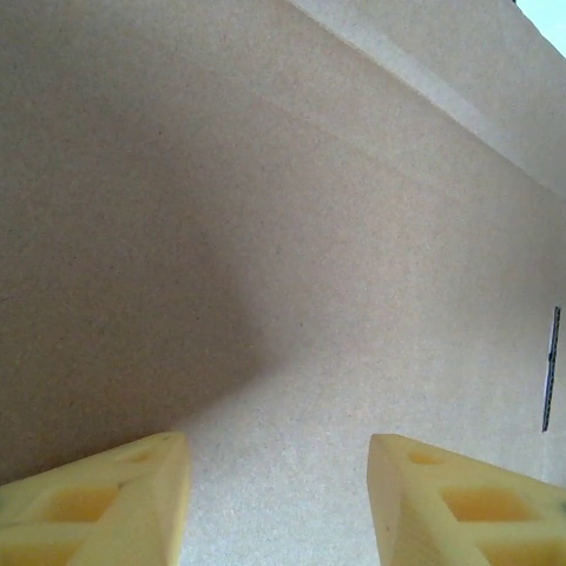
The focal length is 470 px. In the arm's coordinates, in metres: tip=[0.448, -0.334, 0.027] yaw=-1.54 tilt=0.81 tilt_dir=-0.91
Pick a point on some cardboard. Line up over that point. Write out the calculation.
Cardboard: at (184, 215)
Going straight down, the gripper lands at: (228, 433)
Offset right in the picture ≈ -0.012 m
Offset up in the picture ≈ 0.048 m
Picture right, in the arm's axes = (cos(yaw), sin(yaw)) = (cos(-1.54), sin(-1.54)) = (0.031, -1.000)
Picture up, in the arm's axes = (-sin(yaw), cos(yaw)) = (1.000, 0.031)
Move = offset right · picture right + offset up · picture up = -0.012 · (0.031, -1.000) + 0.048 · (1.000, 0.031) = (0.048, 0.013) m
Goal = tip + move = (0.448, -0.334) + (0.048, 0.013) = (0.496, -0.321) m
Distance to move = √(0.048² + 0.013²) = 0.050 m
Lined up before moving (within 0.02 m)? 0.050 ≥ 0.02, so no
